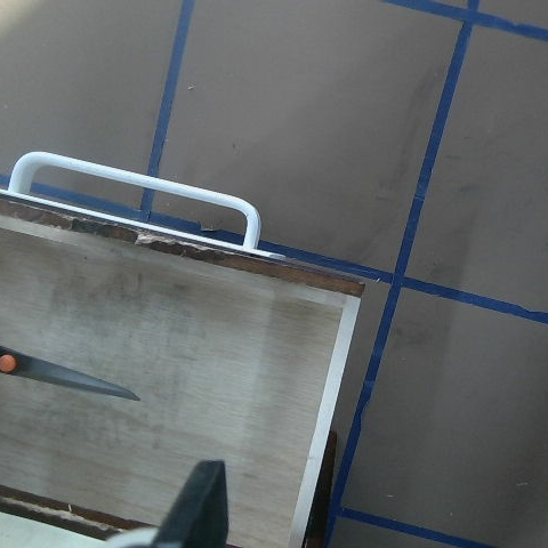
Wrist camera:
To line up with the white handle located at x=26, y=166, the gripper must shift left.
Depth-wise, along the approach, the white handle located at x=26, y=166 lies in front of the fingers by 0.193 metres.
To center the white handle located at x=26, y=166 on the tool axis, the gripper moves 0.220 metres to the left and 0.109 metres up.
